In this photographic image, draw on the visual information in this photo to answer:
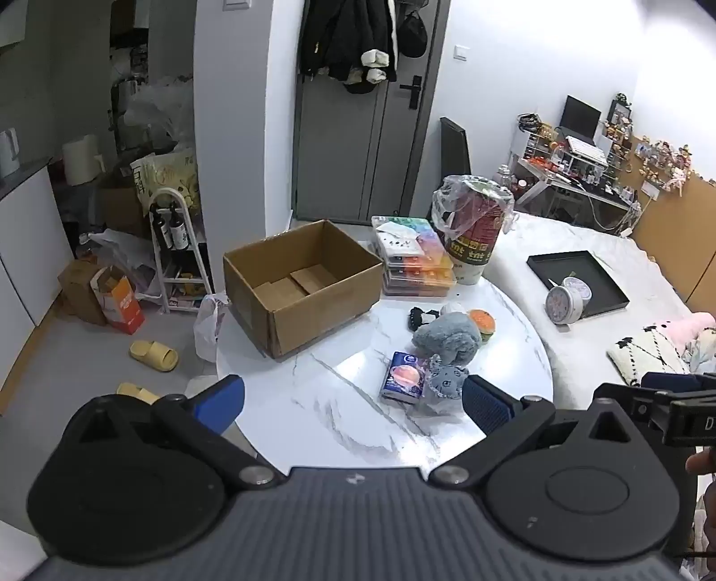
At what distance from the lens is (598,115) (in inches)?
63.08

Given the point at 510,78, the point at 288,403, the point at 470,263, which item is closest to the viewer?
the point at 288,403

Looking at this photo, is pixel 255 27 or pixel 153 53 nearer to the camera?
pixel 255 27

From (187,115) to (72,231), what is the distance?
3.578ft

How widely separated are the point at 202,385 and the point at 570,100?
2.626 metres

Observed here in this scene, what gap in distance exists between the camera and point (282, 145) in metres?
1.392

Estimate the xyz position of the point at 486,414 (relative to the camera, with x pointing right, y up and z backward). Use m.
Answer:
(0.048, -0.042, -0.109)

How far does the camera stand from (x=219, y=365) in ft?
1.460

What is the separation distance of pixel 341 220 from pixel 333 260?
1.687 m

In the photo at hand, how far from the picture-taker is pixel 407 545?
0.041 metres

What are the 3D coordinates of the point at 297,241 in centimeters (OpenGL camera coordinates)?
(-9.9, 10.0, -56.6)

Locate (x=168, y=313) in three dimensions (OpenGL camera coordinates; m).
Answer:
(-0.880, -0.070, -1.401)

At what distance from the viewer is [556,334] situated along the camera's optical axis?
0.954m

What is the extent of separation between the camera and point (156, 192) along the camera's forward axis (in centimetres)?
101.4

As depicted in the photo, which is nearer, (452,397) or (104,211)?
(452,397)

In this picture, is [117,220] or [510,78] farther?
[510,78]

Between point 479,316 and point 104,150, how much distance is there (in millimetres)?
2218

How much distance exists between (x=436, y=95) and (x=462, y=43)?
39.2 cm

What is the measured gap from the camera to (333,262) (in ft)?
1.991

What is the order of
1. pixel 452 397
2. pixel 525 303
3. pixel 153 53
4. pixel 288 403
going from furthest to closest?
pixel 153 53
pixel 525 303
pixel 288 403
pixel 452 397

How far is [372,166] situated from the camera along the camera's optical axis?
197.8 centimetres

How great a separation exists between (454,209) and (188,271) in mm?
1195

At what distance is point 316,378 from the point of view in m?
0.453
